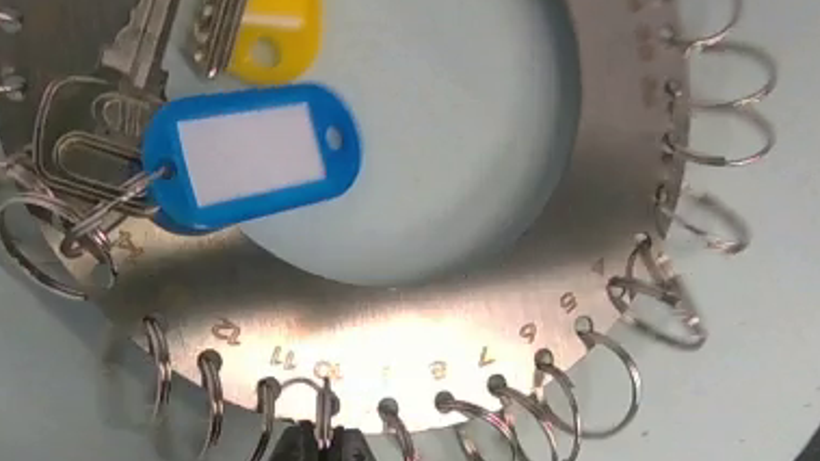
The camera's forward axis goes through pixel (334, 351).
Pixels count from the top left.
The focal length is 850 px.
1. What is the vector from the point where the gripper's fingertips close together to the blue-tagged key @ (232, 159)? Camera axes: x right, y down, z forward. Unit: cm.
[-1.6, -5.2, 0.0]
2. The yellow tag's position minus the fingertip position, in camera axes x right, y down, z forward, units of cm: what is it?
[-0.9, -7.9, 1.2]
